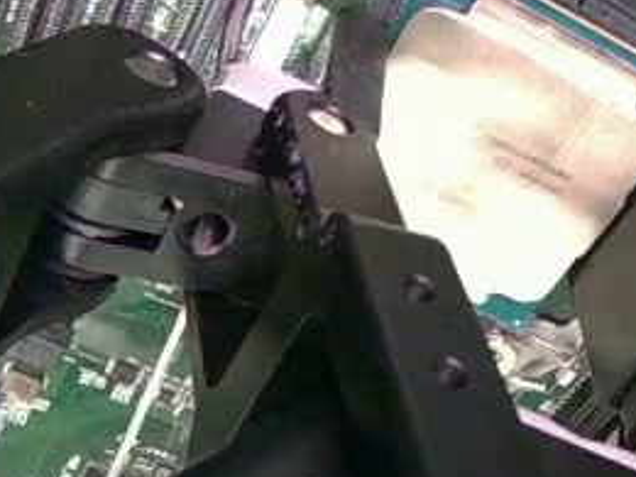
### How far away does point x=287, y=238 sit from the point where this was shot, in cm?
10.3

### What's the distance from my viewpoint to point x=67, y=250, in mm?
105

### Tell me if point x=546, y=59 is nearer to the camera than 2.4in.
no

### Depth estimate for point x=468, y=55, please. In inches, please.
5.3

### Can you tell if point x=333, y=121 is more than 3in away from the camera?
yes

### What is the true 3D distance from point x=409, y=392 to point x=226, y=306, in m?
0.045

